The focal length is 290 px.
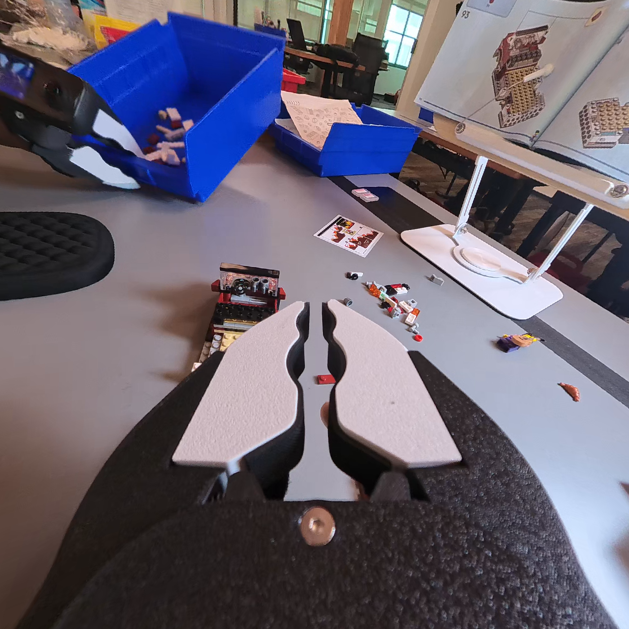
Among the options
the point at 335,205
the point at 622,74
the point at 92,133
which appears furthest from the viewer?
the point at 335,205

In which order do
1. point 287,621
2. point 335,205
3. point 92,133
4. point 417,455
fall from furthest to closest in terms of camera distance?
point 335,205, point 92,133, point 417,455, point 287,621

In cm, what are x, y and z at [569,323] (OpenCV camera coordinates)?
(34.3, 1.2, 38.7)

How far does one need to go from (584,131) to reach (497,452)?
1.230 ft

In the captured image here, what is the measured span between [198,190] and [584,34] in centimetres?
45.4

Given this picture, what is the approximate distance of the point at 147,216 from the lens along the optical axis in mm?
386

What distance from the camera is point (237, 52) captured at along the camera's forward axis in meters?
0.501

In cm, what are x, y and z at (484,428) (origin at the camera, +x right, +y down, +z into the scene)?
(4.1, 2.8, 6.9)

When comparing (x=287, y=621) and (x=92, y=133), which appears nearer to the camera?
(x=287, y=621)

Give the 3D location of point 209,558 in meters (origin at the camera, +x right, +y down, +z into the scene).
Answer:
(-0.017, 0.039, 0.045)

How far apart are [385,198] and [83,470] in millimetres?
611

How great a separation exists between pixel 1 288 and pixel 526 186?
7.067 feet

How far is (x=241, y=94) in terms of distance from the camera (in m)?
0.402

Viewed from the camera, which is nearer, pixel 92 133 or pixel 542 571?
pixel 542 571

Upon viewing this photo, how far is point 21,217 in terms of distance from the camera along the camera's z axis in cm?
30.3

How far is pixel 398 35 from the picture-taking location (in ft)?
16.795

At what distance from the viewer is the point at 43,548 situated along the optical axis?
0.471 ft

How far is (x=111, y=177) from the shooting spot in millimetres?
378

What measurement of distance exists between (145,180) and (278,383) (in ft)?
1.432

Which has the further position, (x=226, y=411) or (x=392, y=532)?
(x=226, y=411)

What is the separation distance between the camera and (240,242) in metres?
0.381

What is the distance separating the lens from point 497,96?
13.99 inches

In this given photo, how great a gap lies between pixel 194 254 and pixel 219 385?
299 millimetres
